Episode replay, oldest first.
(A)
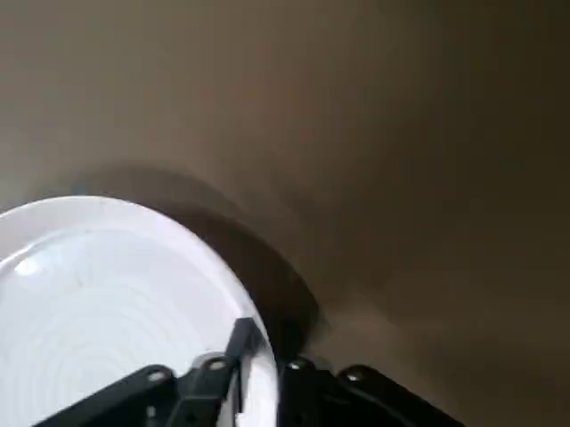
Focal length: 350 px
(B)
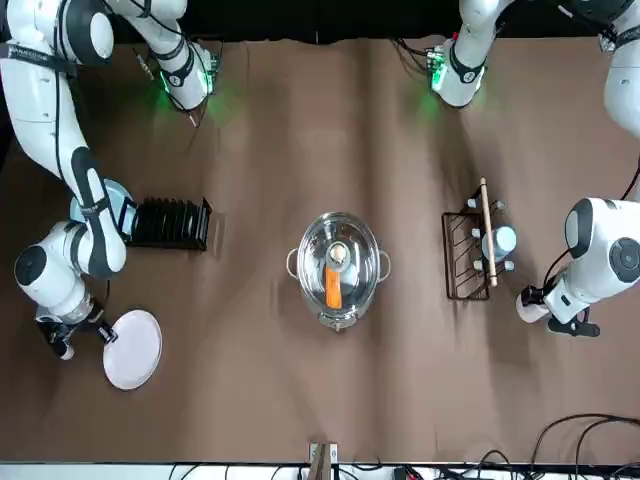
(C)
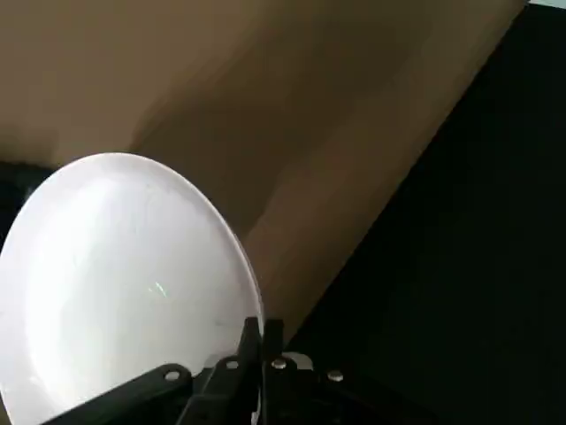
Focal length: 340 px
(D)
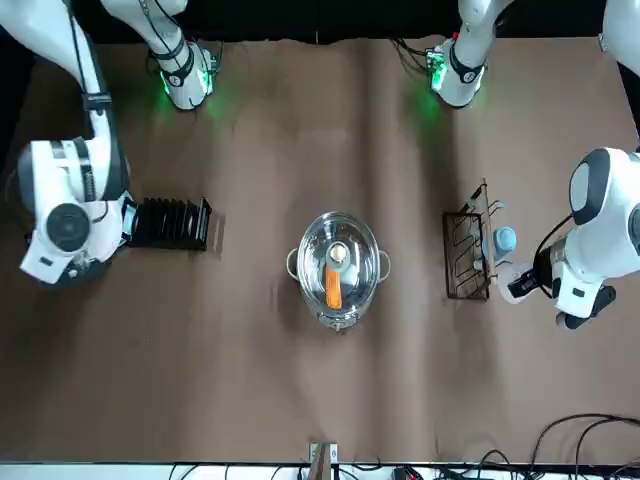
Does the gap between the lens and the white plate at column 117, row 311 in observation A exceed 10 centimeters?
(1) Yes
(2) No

(1)

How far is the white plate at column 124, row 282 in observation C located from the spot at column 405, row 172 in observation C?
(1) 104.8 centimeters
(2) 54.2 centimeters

(2)

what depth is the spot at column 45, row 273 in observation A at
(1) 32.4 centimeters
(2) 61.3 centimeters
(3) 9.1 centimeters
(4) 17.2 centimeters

(4)

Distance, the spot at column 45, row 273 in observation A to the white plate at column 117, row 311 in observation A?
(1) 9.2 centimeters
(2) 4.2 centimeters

(2)

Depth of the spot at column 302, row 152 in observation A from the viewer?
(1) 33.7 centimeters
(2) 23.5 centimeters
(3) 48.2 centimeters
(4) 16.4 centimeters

(4)

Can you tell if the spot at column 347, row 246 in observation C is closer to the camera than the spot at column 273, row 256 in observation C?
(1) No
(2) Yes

(1)

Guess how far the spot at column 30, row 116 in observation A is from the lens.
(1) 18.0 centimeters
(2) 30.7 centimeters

(1)

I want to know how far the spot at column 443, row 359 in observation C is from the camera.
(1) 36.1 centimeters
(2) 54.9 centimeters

(2)

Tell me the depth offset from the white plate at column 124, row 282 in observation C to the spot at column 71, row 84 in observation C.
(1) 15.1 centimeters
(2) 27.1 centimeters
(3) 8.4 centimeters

(3)

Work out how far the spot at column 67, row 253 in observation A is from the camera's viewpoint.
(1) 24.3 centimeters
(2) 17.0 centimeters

(2)

